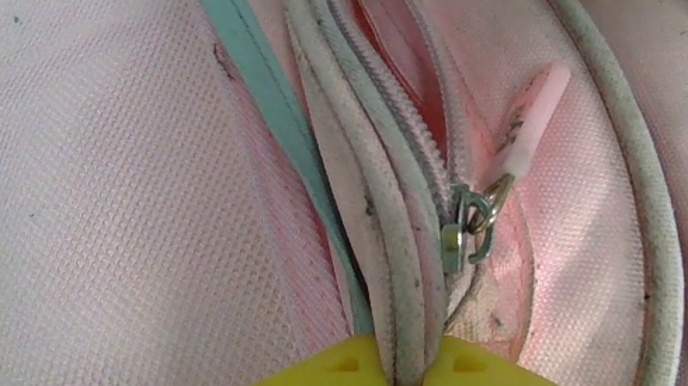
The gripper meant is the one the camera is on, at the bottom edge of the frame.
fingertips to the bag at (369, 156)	3.9 centimeters
